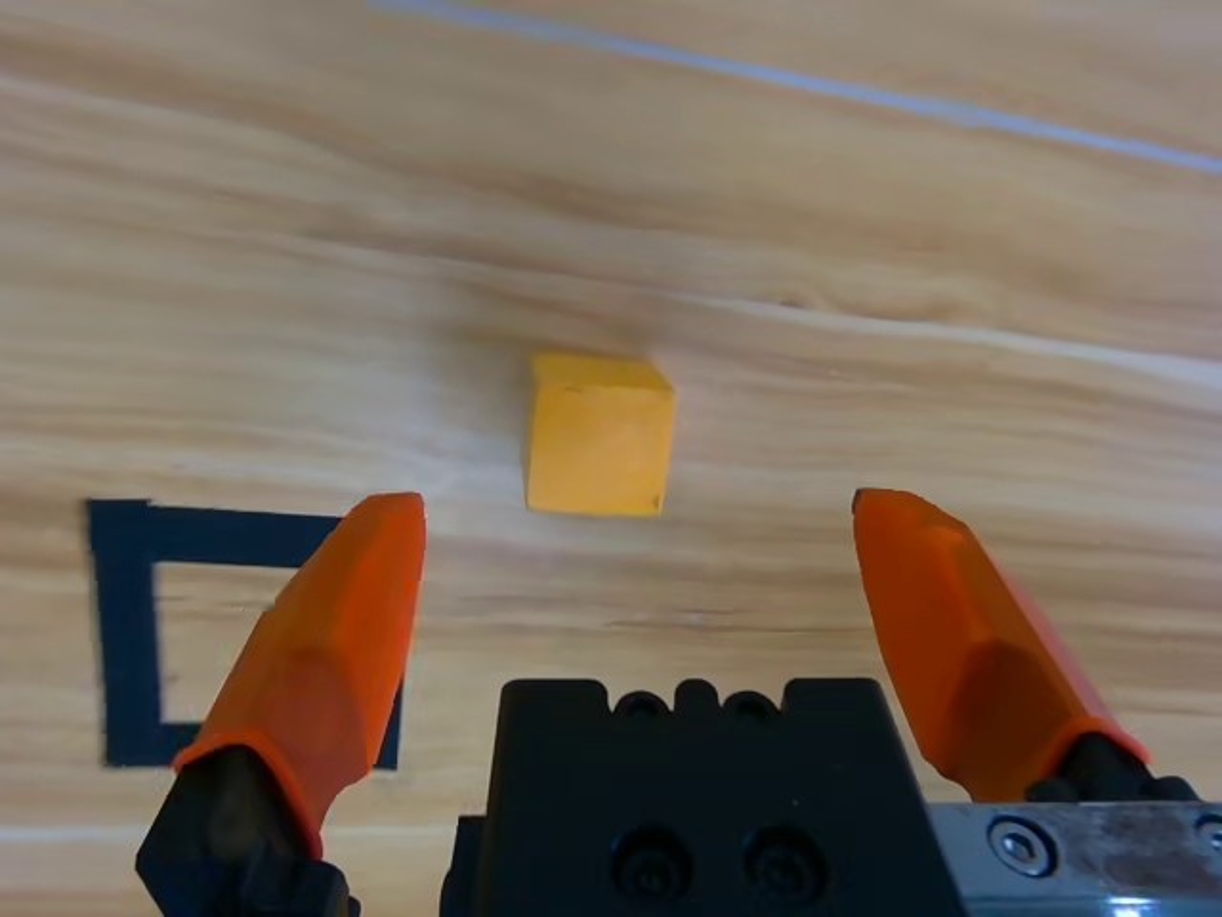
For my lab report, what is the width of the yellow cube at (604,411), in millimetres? 40
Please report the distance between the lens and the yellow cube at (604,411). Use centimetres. 20.8
